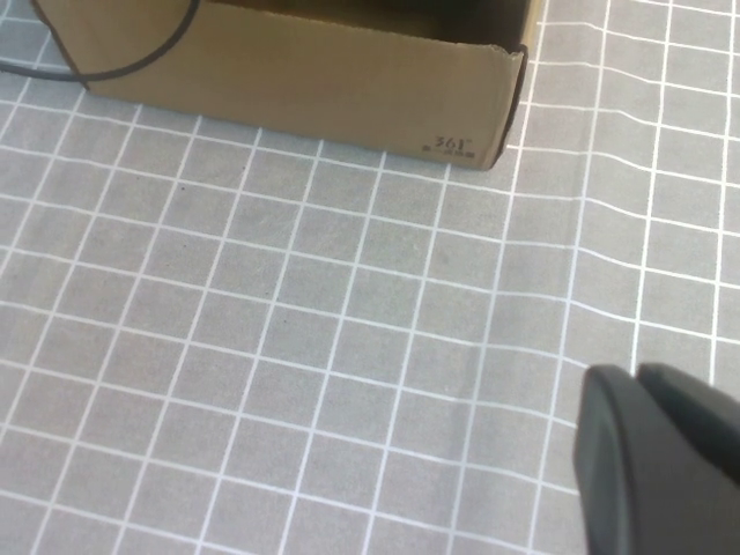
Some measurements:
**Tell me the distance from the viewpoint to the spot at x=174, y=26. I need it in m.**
Around 0.434 m

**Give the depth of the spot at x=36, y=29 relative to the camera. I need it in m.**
Around 0.577 m

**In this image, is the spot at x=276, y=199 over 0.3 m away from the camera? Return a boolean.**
True

